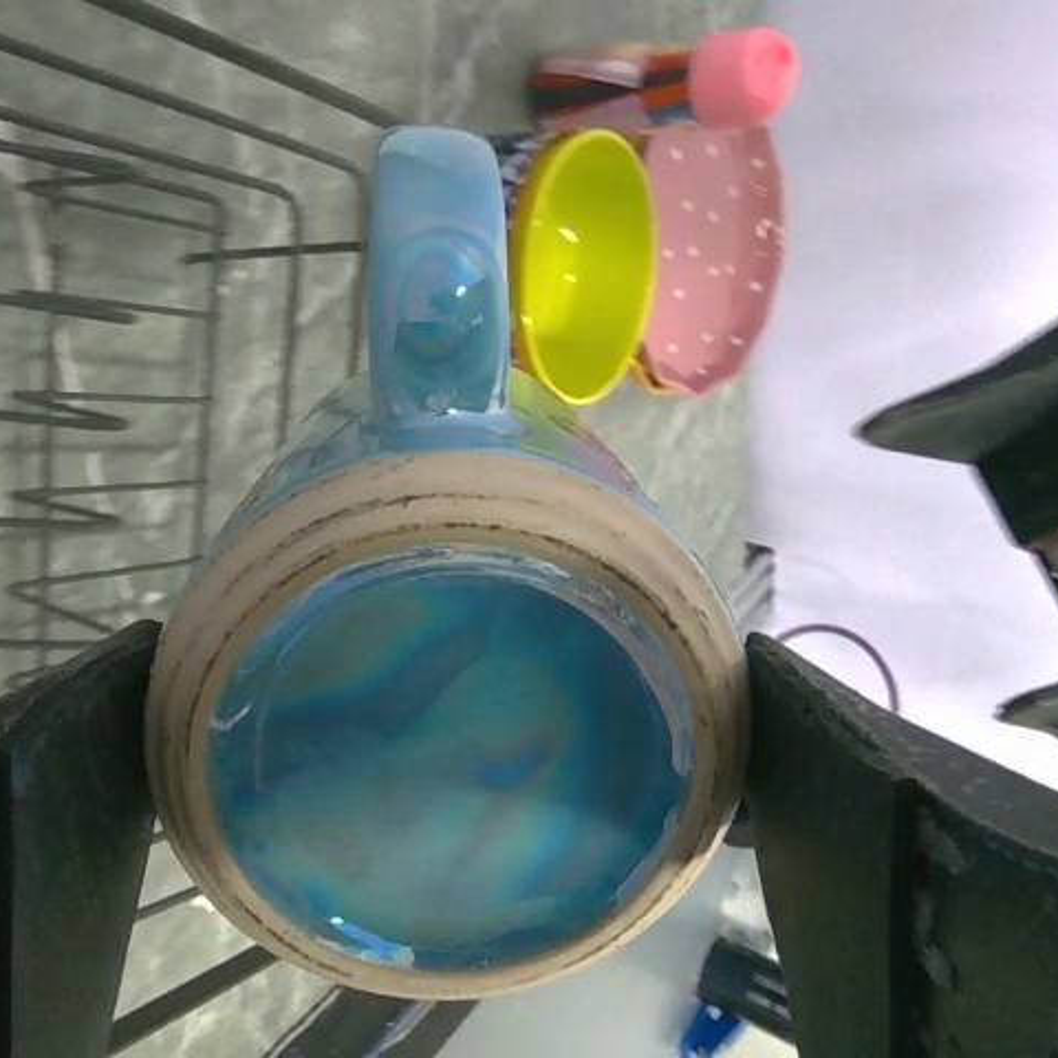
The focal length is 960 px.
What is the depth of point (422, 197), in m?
0.12
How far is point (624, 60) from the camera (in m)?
0.46
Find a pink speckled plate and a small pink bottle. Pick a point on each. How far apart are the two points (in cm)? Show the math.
Pink speckled plate: pixel (713, 166), depth ~ 61.8 cm
Small pink bottle: pixel (635, 87), depth ~ 45.7 cm
Gap in the image plane ~ 7.7 cm
Depth gap = 61.8 - 45.7 = 16.1 cm
Distance = sqrt(gap in the image plane**2 + depth gap**2) = sqrt(7.7**2 + 16.1**2) = 17.8 cm
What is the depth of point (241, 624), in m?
0.12
